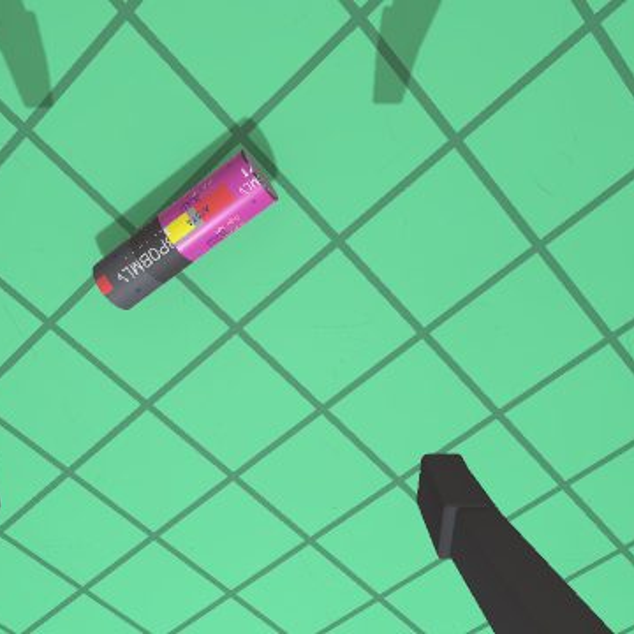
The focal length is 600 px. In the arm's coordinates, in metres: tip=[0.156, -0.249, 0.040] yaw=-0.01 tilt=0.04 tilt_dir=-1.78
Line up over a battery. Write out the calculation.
Battery: pixel (185, 231)
Spot straight below the gripper: (225, 290)
Error right in the image: about -0.012 m
Error up in the image: about 0.031 m
Image right, in the arm's axes = (cos(yaw), sin(yaw)) = (cos(-0.01), sin(-0.01)) = (1.000, -0.010)
Image up, in the arm's axes = (-sin(yaw), cos(yaw)) = (0.010, 1.000)
Move = error right * image right + error up * image up = -0.012 * (1.000, -0.010) + 0.031 * (0.010, 1.000) = (-0.012, 0.031) m
Goal = tip + move = (0.156, -0.249) + (-0.012, 0.031) = (0.144, -0.218) m
Distance to move = sqrt((-0.012)^2 + 0.031^2) = 0.033 m
Lined up to begin with (within 0.02 m)? 0.033 >= 0.02, so no
